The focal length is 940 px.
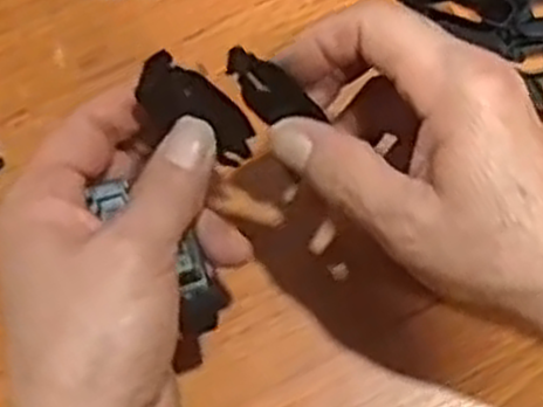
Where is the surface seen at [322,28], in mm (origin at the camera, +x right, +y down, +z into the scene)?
(17, -58, 315)

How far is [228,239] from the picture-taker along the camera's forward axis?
1.132 feet

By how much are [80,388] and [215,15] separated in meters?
0.219

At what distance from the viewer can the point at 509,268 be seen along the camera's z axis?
0.286m

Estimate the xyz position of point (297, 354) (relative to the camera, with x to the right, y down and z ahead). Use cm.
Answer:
(1.1, 6.4, 39.2)

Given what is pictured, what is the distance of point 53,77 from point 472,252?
0.235 metres

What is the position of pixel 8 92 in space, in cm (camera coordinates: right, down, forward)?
(-11.7, -4.9, 43.8)

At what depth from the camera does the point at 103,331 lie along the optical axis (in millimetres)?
298

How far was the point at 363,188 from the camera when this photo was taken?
301mm

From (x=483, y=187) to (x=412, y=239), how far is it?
27mm

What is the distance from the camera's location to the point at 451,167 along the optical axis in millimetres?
287

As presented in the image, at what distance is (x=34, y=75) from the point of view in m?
0.443

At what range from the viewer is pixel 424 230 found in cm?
29.0

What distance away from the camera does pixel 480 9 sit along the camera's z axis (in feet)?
1.424

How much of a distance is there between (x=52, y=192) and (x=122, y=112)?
4.2cm

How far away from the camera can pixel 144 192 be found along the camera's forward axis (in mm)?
324
